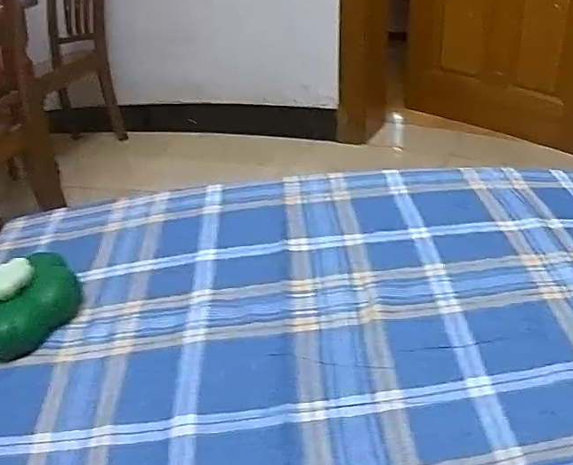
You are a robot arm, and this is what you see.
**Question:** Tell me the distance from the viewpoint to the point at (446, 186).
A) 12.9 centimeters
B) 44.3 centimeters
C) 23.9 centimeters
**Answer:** B

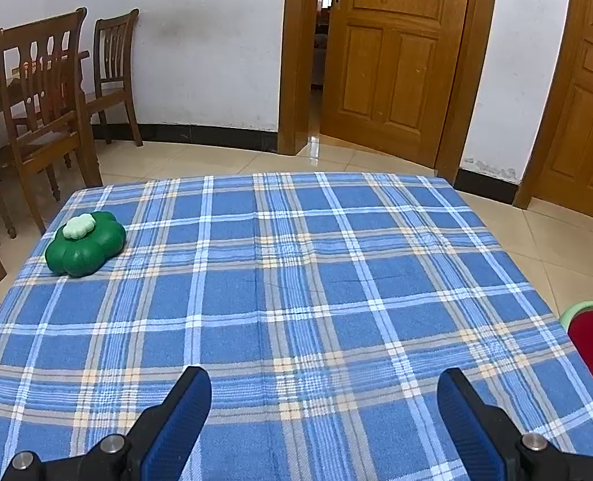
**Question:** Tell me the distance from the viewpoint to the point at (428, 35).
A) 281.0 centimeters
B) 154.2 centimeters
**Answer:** B

